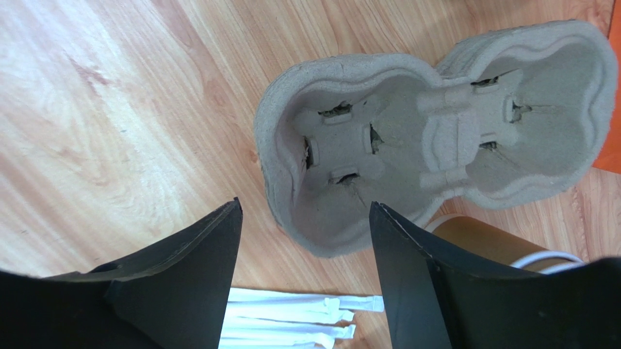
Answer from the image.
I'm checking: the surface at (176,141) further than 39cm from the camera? no
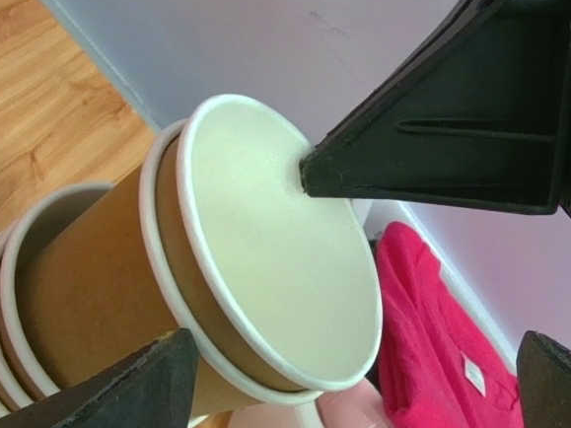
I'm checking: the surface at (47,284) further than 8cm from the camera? yes
